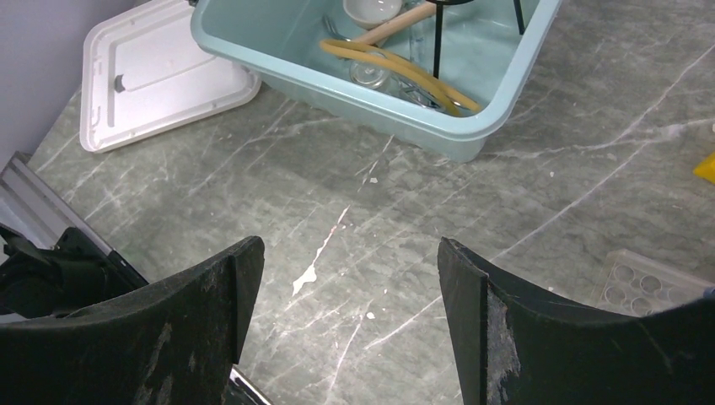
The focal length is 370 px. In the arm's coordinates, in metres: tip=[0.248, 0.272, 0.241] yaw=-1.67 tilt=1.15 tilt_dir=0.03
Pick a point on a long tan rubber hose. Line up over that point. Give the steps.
Long tan rubber hose: at (348, 50)
Going straight down, the gripper lands at: (424, 276)
Offset right in the picture ≈ -0.046 m
Offset up in the picture ≈ 0.194 m
Picture right, in the arm's axes = (cos(yaw), sin(yaw)) = (cos(-1.67), sin(-1.67)) = (-0.099, -0.995)
Picture up, in the arm's axes = (-sin(yaw), cos(yaw)) = (0.995, -0.099)
Move = offset right × picture right + offset up × picture up = -0.046 × (-0.099, -0.995) + 0.194 × (0.995, -0.099) = (0.198, 0.027) m
Goal = tip + move = (0.248, 0.272) + (0.198, 0.027) = (0.446, 0.299) m
Distance to move = √(0.198² + 0.027²) = 0.200 m
Lined up before the move (within 0.02 m)? 0.200 ≥ 0.02, so no
